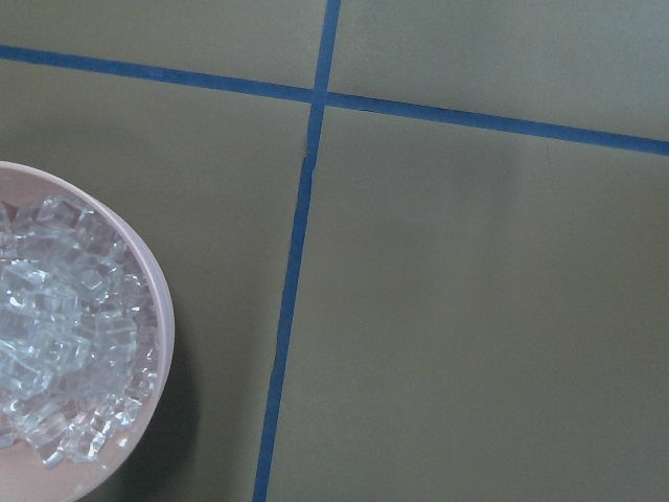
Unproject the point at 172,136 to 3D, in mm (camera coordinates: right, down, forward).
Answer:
(-120, -84, 357)

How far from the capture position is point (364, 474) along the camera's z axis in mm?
363

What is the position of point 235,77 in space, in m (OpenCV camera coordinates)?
(-0.074, -0.126, 0.356)

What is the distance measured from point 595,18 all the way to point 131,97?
34.6cm

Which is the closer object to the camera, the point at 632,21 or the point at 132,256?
the point at 132,256

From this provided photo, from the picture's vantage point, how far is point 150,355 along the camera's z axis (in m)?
0.307

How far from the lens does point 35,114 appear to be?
0.358 meters

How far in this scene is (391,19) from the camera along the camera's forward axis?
13.94 inches

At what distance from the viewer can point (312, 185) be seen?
358 millimetres

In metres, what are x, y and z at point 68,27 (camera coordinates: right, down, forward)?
(-0.198, -0.164, 0.356)

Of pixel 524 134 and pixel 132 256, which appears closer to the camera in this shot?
pixel 132 256

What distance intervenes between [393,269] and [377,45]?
0.541 feet

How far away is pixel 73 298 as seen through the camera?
0.981 feet

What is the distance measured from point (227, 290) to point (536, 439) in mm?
257

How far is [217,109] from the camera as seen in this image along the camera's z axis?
35.7 cm

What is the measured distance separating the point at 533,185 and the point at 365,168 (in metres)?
0.125

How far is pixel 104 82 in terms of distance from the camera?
35.7 centimetres

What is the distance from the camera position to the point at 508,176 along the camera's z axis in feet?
1.170

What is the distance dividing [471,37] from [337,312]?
0.225 m

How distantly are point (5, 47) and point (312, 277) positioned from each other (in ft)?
0.935
